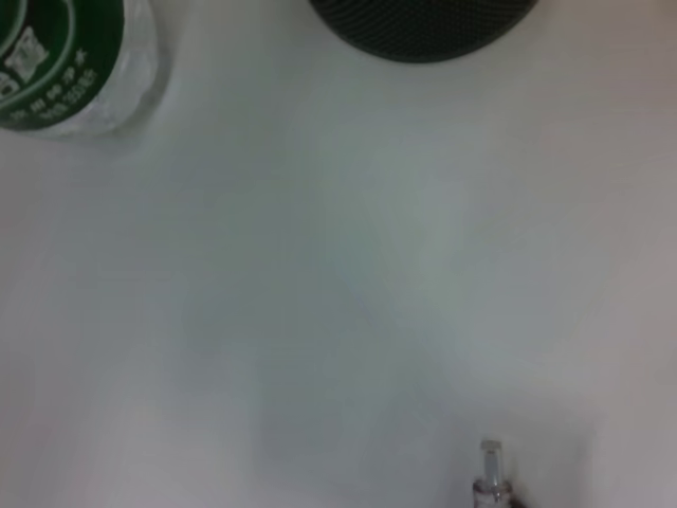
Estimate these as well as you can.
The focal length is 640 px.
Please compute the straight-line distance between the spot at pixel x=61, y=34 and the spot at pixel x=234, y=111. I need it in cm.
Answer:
5.8 cm
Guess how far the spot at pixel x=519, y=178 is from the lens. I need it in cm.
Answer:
18.4 cm
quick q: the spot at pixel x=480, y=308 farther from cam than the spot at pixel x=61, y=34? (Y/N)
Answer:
Y
